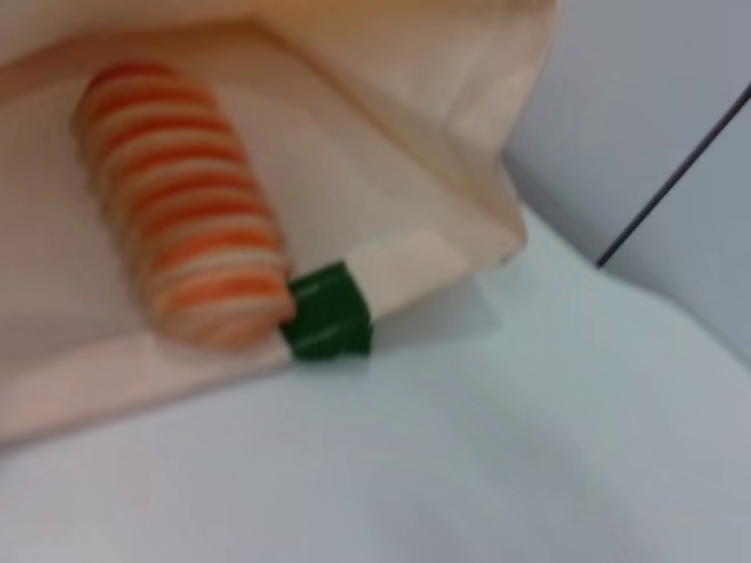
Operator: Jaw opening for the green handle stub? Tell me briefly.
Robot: 0.032 metres, roughly.
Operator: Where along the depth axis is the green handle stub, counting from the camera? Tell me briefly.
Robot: About 0.298 metres.
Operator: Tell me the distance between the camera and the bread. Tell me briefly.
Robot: Around 0.290 metres.
